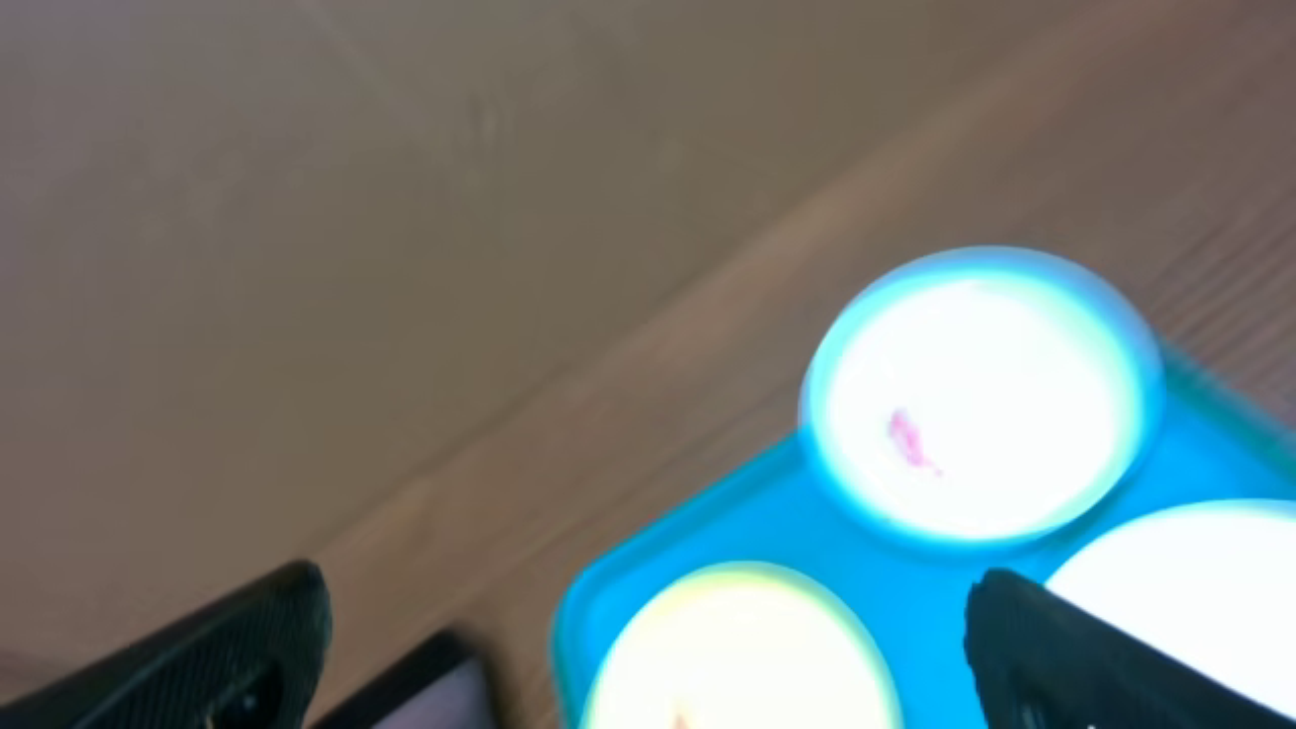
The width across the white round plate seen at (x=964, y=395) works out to 0.19 metres.
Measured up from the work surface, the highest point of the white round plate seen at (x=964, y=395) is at 0.04 metres.
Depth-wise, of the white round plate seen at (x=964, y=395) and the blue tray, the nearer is the blue tray.
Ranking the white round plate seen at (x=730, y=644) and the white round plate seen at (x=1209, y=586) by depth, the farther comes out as the white round plate seen at (x=730, y=644).
